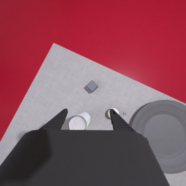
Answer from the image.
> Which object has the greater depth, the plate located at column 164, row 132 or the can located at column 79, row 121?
the plate
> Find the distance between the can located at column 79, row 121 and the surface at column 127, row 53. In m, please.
1.276 m
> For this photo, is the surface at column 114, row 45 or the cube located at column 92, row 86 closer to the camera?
the cube located at column 92, row 86
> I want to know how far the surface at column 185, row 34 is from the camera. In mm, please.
1335 mm
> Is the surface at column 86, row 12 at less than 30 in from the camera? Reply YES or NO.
NO
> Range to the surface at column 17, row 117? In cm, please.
44.9 cm
